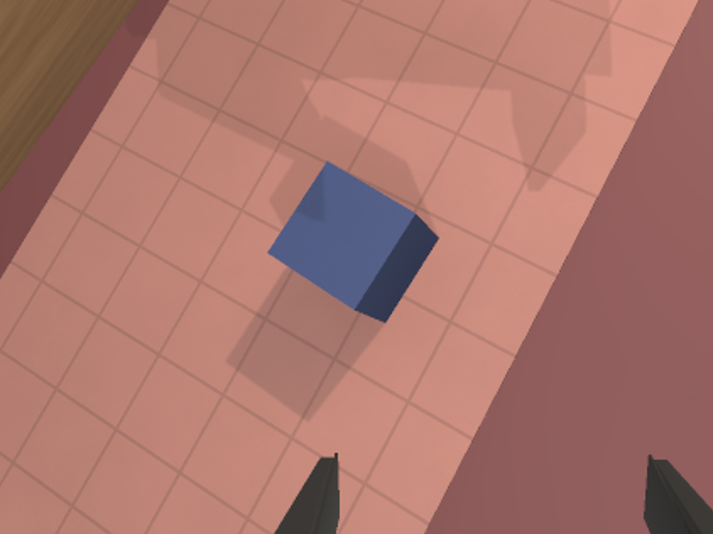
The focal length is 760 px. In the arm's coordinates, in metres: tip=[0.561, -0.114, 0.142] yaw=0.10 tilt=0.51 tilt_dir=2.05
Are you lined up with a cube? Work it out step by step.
Cube: at (355, 242)
Where the gripper would land: (546, 451)
Gap right in the picture ≈ -0.064 m
Gap up in the picture ≈ 0.074 m
Picture right, in the arm's axes = (cos(yaw), sin(yaw)) = (cos(0.10), sin(0.10)) = (0.995, 0.100)
Picture up, in the arm's axes = (-sin(yaw), cos(yaw)) = (-0.100, 0.995)
Move = gap right × picture right + gap up × picture up = -0.064 × (0.995, 0.100) + 0.074 × (-0.100, 0.995) = (-0.071, 0.067) m
Goal = tip + move = (0.561, -0.114) + (-0.071, 0.067) = (0.490, -0.047) m
Distance to move = √((-0.071)² + 0.067²) = 0.098 m
Lined up (within 0.02 m)? 0.098 ≥ 0.02, so no
